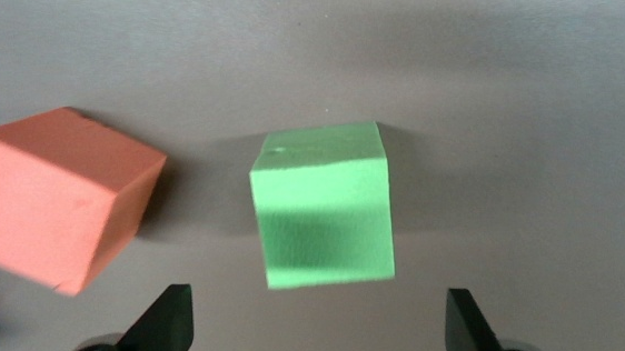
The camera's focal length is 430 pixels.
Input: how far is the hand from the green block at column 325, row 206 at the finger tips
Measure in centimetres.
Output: ~4.6cm
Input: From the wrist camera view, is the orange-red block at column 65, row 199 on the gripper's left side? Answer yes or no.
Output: yes
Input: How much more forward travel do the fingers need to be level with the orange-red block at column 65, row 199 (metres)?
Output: ~0.028m
